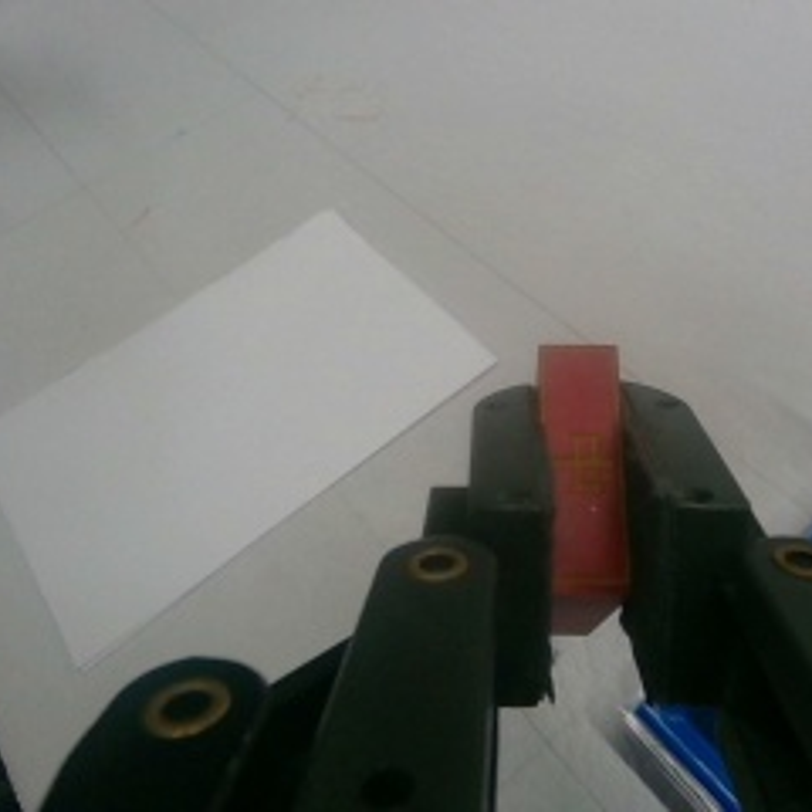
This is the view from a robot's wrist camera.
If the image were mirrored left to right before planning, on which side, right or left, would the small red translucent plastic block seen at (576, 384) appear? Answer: Left.
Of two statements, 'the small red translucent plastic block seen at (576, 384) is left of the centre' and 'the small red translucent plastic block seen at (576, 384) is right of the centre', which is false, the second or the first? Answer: The first.
